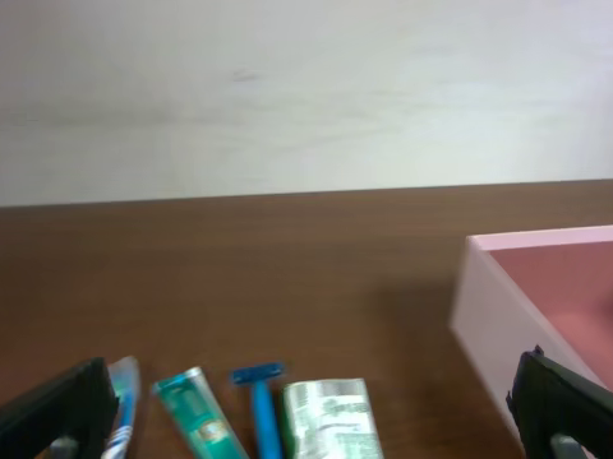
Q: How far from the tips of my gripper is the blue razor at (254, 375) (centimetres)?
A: 23.4 cm
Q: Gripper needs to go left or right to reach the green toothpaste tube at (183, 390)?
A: Left
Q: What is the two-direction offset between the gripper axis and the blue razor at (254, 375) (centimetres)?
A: 4.6 cm to the left / 16.3 cm down
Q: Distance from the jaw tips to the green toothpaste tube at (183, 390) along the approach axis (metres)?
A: 0.144 m
